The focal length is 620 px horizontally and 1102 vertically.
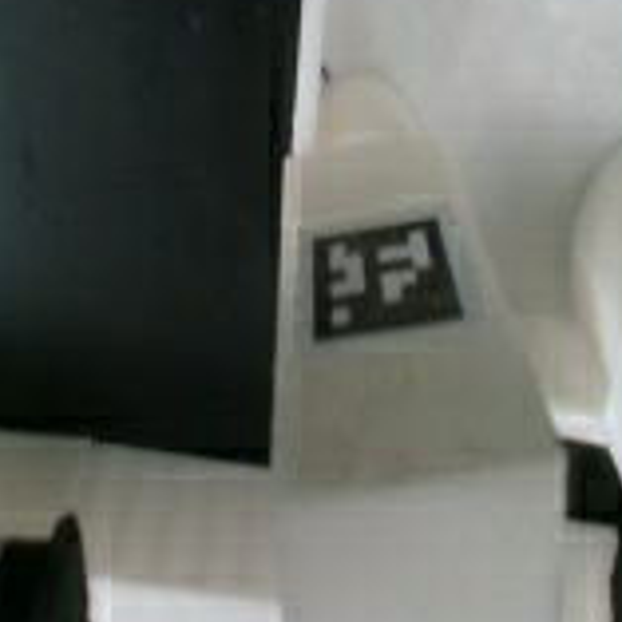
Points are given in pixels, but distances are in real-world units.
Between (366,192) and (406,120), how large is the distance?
0.122ft

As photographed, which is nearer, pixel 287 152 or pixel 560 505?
pixel 560 505

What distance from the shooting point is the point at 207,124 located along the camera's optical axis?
0.147m

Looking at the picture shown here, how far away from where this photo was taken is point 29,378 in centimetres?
16.4

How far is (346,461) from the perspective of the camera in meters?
0.070

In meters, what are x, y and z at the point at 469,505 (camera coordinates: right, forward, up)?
(0.017, 0.066, -0.011)

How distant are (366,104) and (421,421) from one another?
0.255 ft

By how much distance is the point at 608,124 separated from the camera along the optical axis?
0.146 m

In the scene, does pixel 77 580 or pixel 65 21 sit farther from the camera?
pixel 65 21

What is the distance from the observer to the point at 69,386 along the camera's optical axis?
16.5 cm

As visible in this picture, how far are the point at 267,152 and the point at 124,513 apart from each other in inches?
2.34

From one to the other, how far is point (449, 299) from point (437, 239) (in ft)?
0.039

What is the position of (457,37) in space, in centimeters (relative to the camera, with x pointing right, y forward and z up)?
(3.3, 14.0, 3.5)

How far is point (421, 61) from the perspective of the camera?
14.2 centimetres

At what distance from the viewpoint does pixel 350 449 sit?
0.071 meters

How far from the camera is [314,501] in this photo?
0.067m

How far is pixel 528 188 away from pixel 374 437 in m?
0.093

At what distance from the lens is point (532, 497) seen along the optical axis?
0.066 metres

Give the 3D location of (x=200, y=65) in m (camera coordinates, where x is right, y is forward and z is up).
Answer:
(-0.026, 0.144, 0.032)

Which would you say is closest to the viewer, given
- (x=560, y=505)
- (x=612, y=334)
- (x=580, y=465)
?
(x=560, y=505)

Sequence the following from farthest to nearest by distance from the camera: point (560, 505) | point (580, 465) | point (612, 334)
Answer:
1. point (580, 465)
2. point (612, 334)
3. point (560, 505)

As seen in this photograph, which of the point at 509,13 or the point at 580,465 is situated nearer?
the point at 509,13

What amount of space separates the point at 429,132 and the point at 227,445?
71 mm
